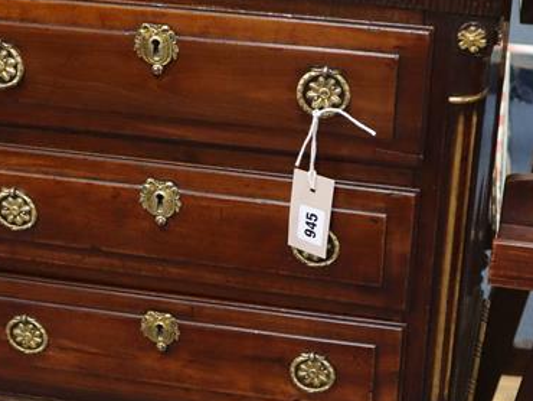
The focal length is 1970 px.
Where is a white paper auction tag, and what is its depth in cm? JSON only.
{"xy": [310, 212], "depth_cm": 160.5}
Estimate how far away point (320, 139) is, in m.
1.578
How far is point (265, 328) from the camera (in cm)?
169.0
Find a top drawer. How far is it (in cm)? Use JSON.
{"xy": [172, 72], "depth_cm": 158.9}
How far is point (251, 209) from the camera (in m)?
1.630
